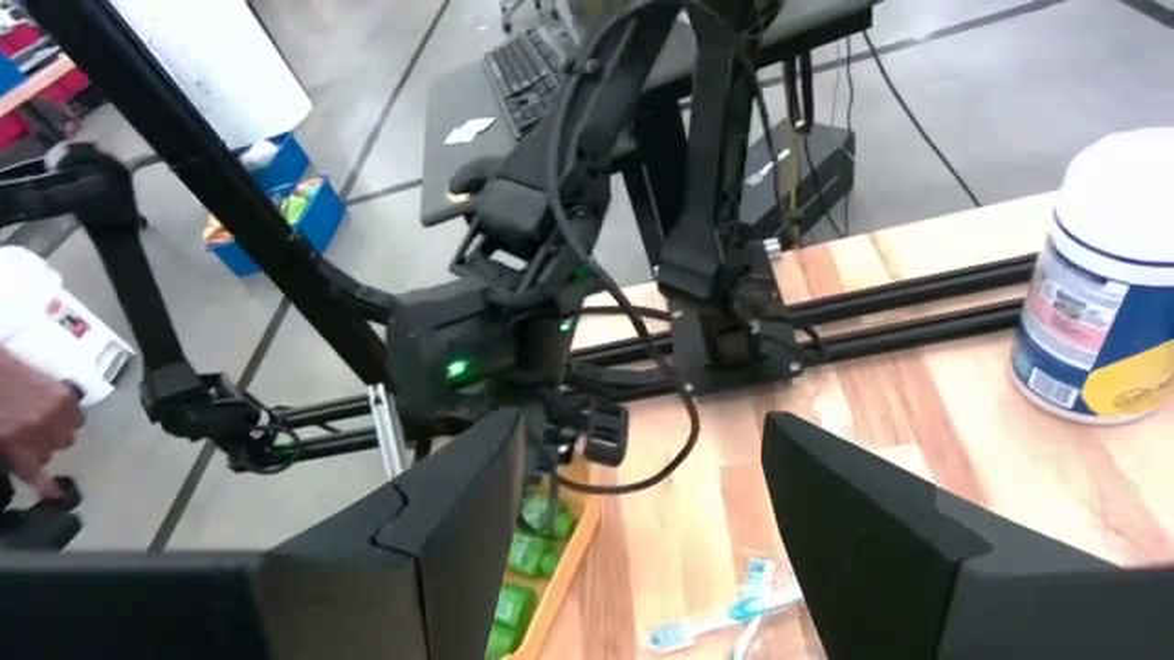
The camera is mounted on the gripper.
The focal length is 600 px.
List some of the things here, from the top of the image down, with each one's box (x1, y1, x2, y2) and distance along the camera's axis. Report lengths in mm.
blue plastic bin: [249, 132, 310, 191], 3431 mm
blue plastic bin: [207, 176, 345, 277], 2865 mm
orange tray: [503, 460, 602, 660], 497 mm

